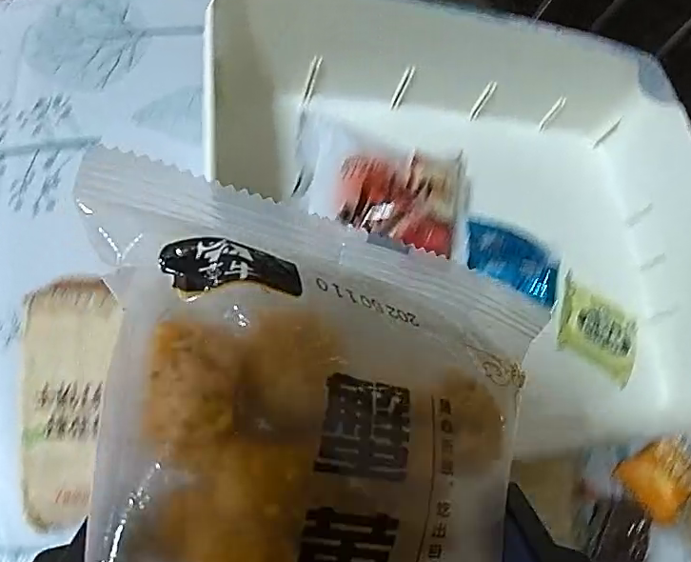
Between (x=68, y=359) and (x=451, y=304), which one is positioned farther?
(x=68, y=359)

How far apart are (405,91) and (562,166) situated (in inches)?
5.20

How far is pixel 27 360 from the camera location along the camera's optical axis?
0.827 feet

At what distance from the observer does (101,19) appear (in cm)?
35.6

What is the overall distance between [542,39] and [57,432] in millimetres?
353

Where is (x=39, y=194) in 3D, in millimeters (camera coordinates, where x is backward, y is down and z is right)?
(-298, -53, -172)

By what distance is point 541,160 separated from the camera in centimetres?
40.8

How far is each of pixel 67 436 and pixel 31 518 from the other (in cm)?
4.3

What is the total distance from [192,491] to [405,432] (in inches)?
1.43

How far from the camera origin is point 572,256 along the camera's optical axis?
1.259ft

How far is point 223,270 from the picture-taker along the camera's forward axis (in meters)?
0.098

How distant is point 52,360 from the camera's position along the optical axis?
25.6cm

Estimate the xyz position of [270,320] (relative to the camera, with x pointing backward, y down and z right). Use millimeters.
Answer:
(-95, 6, -12)

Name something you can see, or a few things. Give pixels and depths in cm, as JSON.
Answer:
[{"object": "red packet", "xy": [393, 194], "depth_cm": 28.3}, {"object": "beige cracker packet", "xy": [61, 403], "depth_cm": 25.0}, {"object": "orange packet", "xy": [661, 478], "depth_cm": 31.7}, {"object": "white tray", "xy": [671, 173], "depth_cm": 36.5}]

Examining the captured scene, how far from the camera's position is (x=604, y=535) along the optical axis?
0.302 metres

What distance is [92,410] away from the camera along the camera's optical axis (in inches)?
9.98

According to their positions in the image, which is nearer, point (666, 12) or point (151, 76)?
point (151, 76)

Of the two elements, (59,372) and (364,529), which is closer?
(364,529)
